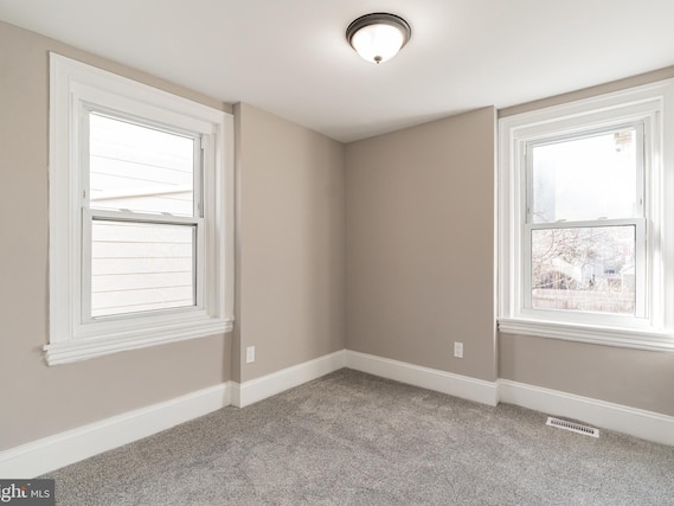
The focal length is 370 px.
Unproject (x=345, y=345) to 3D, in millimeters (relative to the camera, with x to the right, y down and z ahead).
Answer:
(94, 970, 3839)

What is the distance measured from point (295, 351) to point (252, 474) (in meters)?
1.37

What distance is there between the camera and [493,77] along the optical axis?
238 centimetres

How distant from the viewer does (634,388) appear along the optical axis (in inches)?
91.2

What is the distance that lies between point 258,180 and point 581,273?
257cm

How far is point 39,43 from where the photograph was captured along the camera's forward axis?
2.03 metres

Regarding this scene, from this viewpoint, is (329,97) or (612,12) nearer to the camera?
(612,12)

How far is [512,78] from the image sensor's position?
2.39m

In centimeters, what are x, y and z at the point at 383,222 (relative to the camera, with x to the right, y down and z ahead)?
(45, -30, 354)

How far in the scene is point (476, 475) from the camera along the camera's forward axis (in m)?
1.94

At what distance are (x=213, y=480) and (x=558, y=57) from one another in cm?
306

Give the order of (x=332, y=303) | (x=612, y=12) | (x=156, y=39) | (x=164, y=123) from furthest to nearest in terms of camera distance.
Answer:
(x=332, y=303)
(x=164, y=123)
(x=156, y=39)
(x=612, y=12)

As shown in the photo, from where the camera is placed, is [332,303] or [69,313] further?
[332,303]

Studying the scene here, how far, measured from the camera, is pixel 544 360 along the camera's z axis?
267 centimetres

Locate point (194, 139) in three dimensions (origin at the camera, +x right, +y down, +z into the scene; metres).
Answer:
(-1.07, -0.86, 2.81)

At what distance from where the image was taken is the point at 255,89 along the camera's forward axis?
8.72 feet

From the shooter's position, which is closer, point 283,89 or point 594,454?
point 594,454

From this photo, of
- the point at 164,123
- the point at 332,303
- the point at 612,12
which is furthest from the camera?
the point at 332,303

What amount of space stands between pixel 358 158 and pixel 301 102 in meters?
1.01

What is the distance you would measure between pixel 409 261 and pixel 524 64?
1750 millimetres

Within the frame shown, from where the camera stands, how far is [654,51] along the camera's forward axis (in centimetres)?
203

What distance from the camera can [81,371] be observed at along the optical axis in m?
2.18

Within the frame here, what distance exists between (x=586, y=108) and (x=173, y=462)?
137 inches
